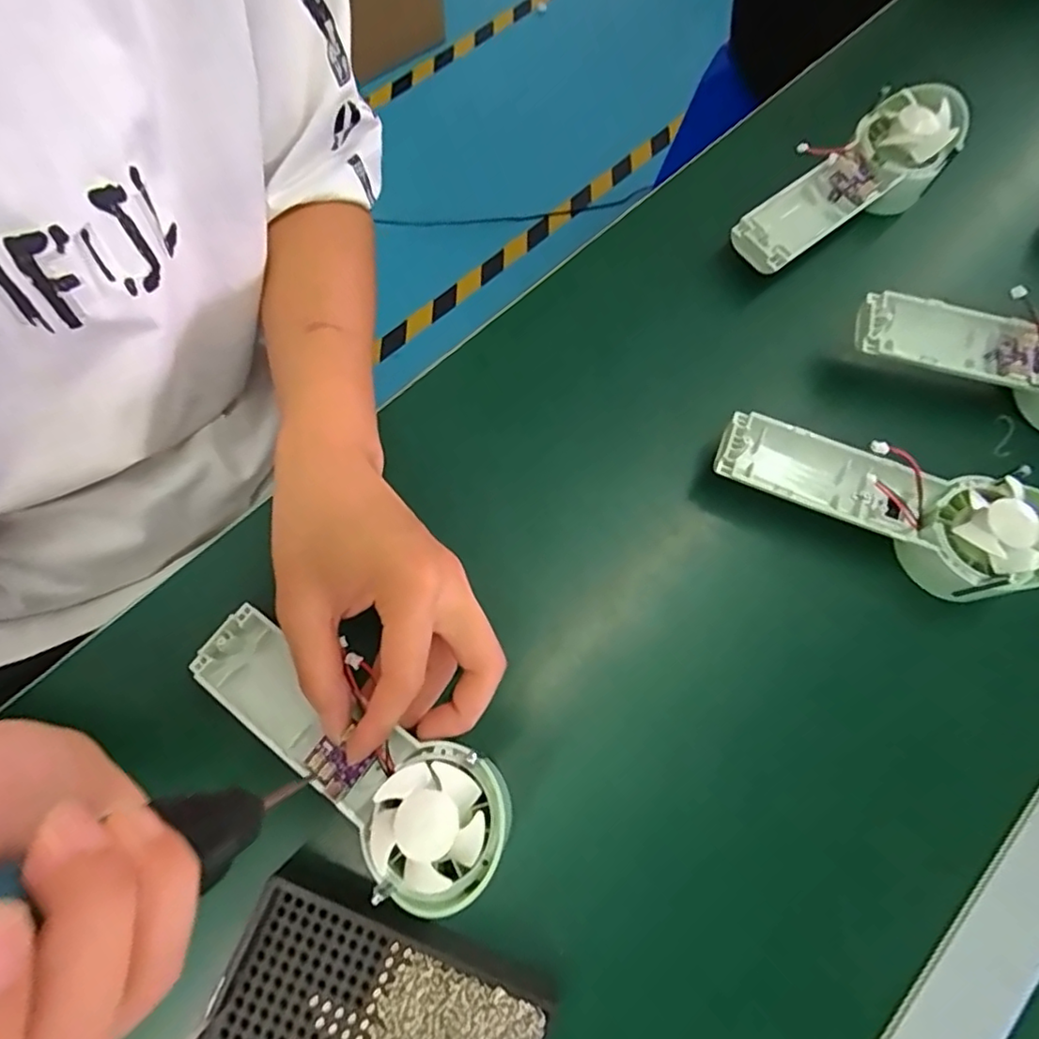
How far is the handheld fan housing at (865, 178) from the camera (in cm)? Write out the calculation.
Edges: (732, 245), (970, 111)
Actual span ≈ 18.2 cm
Span in the image = sqrt((970 - 732)^2 + (245 - 111)^2) = 273 px
Focal length ≈ 580 px
Distance from the camera = focal length * actual span / span in the image = 580 * 18.2 / 273 = 38.7 cm
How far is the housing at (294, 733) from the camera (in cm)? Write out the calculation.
Edges: (189, 670), (497, 869)
Actual span ≈ 17.1 cm
Span in the image = sqrt((497 - 189)^2 + (869 - 670)^2) = 367 px
Distance from the camera = focal length * actual span / span in the image = 580 * 17.1 / 367 = 27.0 cm
